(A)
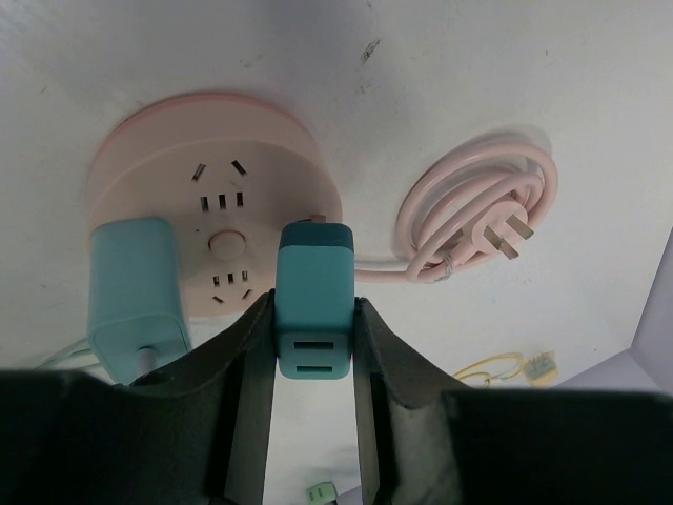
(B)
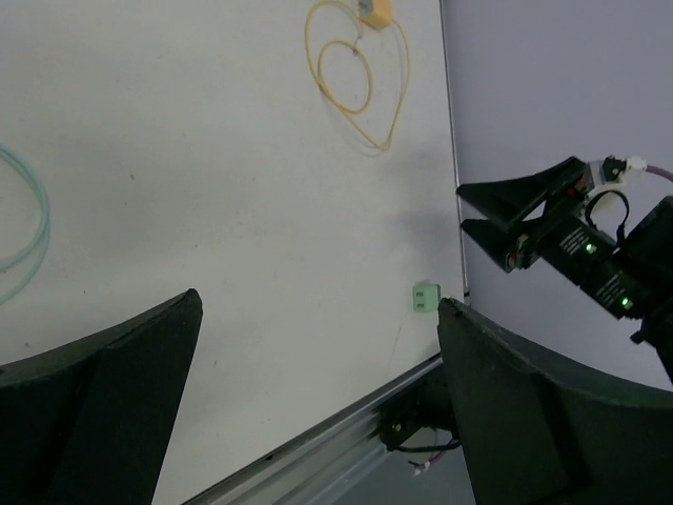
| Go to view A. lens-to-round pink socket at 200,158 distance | 134 mm |
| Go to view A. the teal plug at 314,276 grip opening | 25 mm |
